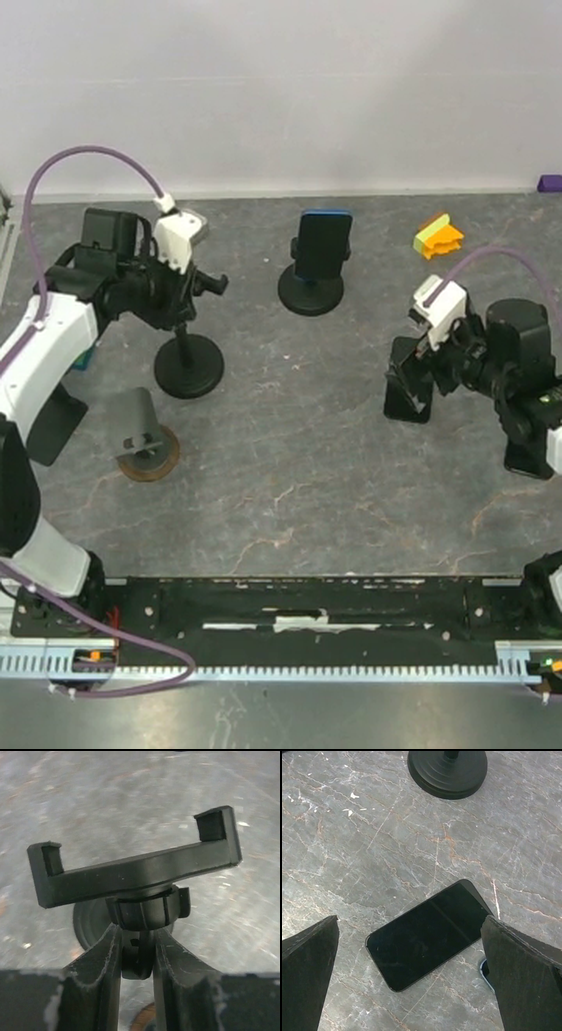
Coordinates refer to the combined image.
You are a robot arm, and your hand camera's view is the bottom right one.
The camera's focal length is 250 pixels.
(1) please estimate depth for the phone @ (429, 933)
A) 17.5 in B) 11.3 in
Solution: B
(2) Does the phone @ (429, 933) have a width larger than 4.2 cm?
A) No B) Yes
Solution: B
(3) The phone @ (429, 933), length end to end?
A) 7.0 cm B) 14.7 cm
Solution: B
